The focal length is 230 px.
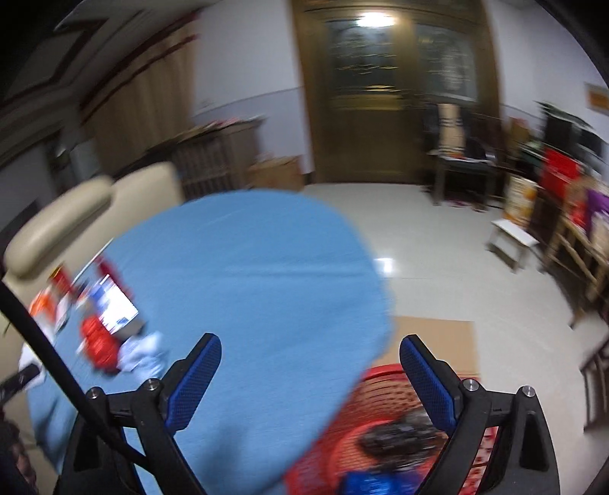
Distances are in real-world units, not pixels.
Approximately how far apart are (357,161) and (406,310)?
6.229 ft

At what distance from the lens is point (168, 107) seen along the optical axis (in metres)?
2.082

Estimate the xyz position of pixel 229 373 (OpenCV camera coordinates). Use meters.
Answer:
(-0.085, 0.115, 0.226)

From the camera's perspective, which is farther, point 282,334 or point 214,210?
point 214,210

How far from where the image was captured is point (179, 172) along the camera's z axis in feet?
6.610

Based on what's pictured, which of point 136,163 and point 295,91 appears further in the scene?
point 136,163

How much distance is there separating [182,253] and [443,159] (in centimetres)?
196.1

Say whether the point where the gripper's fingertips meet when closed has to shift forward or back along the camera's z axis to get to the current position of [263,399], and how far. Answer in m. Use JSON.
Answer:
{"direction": "forward", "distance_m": 0.069}

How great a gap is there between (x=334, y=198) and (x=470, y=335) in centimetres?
195.8

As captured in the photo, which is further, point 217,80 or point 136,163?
point 136,163

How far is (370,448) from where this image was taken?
23.6 cm

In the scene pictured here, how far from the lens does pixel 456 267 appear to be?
119.2 centimetres

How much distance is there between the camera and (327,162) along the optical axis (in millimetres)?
2413

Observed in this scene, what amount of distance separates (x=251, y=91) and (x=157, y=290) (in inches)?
100.95

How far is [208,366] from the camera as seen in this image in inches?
3.63

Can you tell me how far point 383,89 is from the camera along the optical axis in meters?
1.774

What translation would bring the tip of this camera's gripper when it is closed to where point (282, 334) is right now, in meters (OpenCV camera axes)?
(-0.030, 0.041, 0.132)

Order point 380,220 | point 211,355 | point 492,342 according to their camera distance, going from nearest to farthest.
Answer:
point 211,355 < point 492,342 < point 380,220

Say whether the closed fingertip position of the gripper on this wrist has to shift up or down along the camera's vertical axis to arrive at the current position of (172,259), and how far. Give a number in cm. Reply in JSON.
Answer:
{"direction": "up", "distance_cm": 5.3}

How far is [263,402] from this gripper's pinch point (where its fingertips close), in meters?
0.123

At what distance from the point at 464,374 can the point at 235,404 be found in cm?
40.1

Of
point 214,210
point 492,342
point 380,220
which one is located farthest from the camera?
point 380,220

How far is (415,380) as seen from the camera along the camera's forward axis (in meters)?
0.088

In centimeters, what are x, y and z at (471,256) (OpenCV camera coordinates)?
(105.3, -6.8, 124.1)

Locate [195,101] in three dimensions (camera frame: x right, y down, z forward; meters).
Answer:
(-1.376, -2.021, 2.082)

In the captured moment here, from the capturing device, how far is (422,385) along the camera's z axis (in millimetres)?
81

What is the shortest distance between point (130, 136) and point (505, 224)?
4.465m
